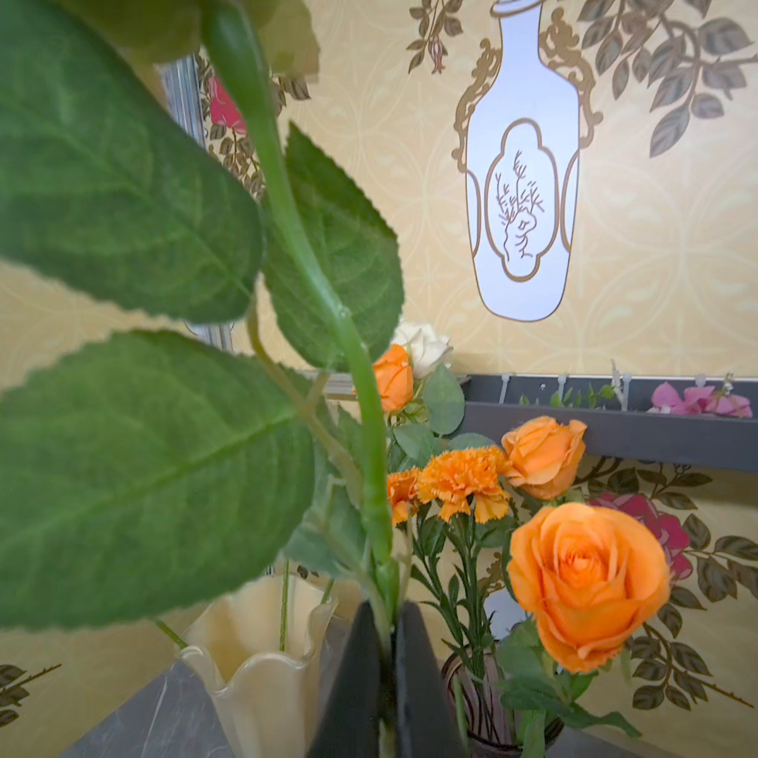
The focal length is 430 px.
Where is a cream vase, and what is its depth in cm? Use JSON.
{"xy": [263, 685], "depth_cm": 36.4}
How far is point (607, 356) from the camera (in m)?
0.472
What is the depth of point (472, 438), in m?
0.388
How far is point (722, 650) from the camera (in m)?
0.460
